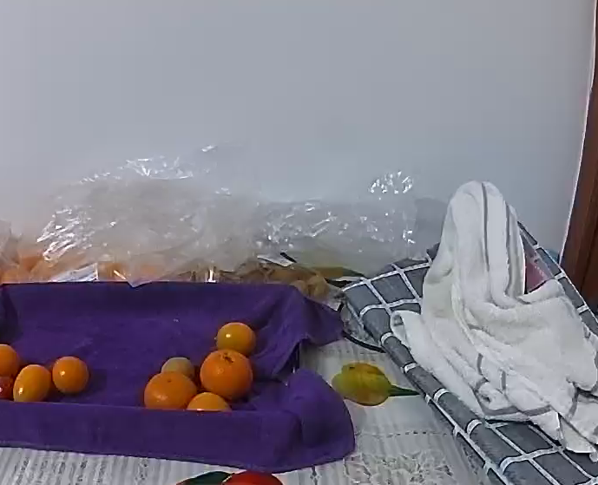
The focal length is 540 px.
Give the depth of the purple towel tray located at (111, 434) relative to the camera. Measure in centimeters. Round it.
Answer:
35 cm
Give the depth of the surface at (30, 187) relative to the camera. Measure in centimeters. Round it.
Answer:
61 cm
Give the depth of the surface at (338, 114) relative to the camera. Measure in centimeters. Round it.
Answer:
61 cm
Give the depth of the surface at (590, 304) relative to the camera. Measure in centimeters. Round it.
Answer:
67 cm
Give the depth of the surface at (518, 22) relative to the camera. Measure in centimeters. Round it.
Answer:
58 cm
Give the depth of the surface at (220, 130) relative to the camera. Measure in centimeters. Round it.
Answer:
61 cm
